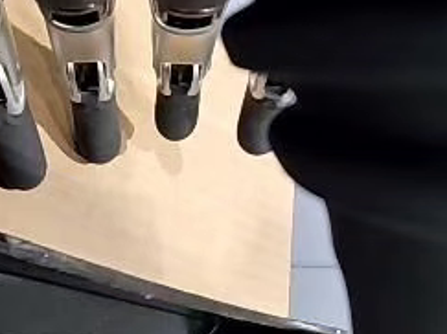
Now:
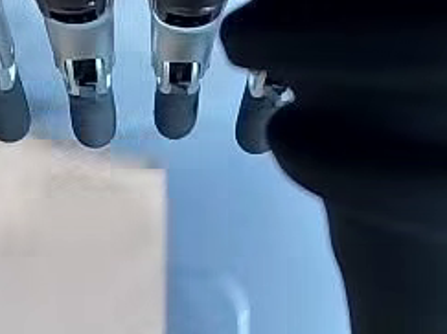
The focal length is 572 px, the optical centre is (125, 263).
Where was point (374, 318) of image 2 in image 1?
on the gripper
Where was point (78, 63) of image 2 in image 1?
on the gripper
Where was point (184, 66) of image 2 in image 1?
on the gripper
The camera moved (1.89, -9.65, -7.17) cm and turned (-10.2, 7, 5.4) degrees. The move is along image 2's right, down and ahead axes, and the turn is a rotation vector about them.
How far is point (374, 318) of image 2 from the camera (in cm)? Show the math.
Match in image 1: it moves with the camera, so can't triangulate
Estimated depth: about 6.6 cm
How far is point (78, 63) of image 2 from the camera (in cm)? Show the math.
Match in image 1: it moves with the camera, so can't triangulate
Estimated depth: about 14.9 cm
